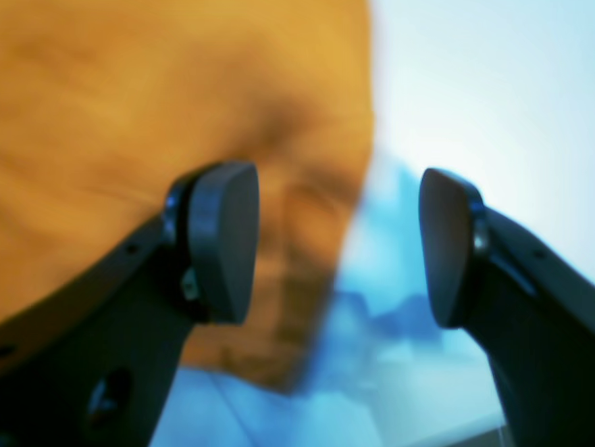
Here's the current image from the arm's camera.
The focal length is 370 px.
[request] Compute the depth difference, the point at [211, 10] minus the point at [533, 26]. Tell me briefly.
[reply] The point at [211, 10] sits 21 mm further back.
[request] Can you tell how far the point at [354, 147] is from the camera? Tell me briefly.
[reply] Roughly 147 mm from the viewpoint.
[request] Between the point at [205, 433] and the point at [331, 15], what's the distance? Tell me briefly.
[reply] It comes to 196 mm.
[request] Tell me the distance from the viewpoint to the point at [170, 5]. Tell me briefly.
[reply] Roughly 153 mm.
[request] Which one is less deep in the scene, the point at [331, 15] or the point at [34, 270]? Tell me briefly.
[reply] The point at [331, 15] is closer.
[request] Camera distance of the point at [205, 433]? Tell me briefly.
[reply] Roughly 186 mm from the viewpoint.
